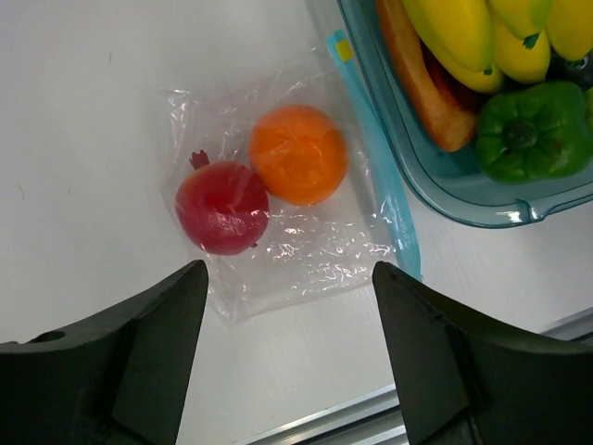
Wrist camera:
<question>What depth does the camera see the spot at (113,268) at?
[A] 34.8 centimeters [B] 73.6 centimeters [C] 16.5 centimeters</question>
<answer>A</answer>
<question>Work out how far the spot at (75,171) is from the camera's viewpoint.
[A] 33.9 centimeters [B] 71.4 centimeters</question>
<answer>A</answer>
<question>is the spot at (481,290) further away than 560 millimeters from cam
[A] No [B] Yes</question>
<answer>A</answer>
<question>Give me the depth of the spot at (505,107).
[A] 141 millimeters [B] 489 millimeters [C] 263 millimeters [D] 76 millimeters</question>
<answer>C</answer>
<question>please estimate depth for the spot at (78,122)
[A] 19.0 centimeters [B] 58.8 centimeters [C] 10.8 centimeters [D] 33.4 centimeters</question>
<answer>D</answer>
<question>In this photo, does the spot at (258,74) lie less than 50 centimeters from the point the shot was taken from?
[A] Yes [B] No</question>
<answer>A</answer>
